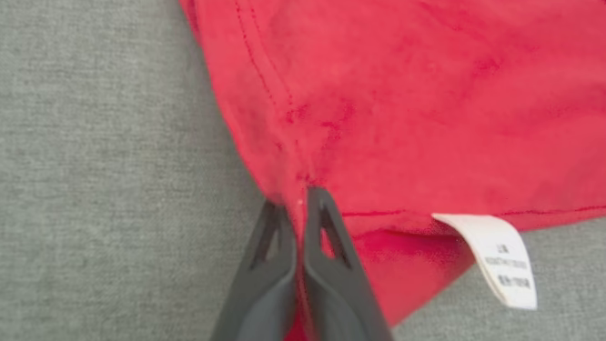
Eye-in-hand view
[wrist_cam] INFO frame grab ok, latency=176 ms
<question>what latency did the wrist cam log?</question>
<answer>176 ms</answer>
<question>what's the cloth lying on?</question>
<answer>It's on a grey, woven-looking surface.</answer>
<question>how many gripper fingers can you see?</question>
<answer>Two</answer>
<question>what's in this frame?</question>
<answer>A dark two-fingered gripper is at a piece of red fabric with a white tag, lying on a grey textured surface.</answer>
<question>Find the distance between the point at [423, 244] and the camera. Tell me briefly.</question>
<answer>Looks like 5.9in.</answer>
